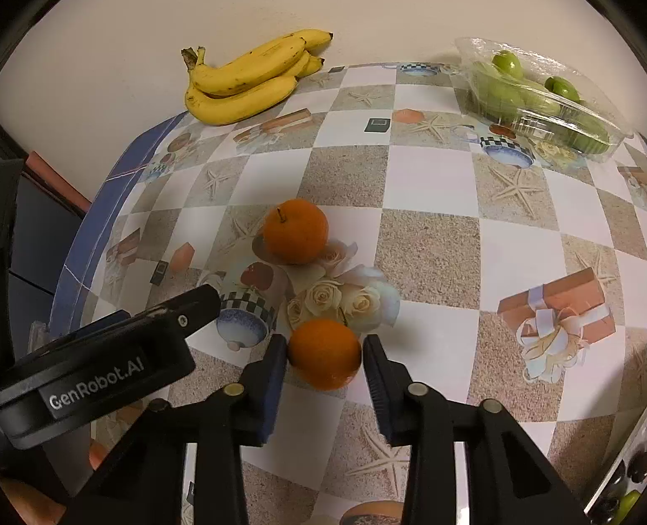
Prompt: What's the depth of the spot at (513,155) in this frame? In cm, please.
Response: 15.4 cm.

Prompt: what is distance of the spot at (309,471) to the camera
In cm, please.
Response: It's roughly 11.1 cm from the lens.

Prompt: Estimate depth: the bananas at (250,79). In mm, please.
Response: About 241 mm from the camera.

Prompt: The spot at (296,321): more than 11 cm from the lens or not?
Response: Yes

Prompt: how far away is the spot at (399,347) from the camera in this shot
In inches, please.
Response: Maybe 5.1 in.

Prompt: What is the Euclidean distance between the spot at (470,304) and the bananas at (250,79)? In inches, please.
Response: Roughly 12.5 in in a straight line.

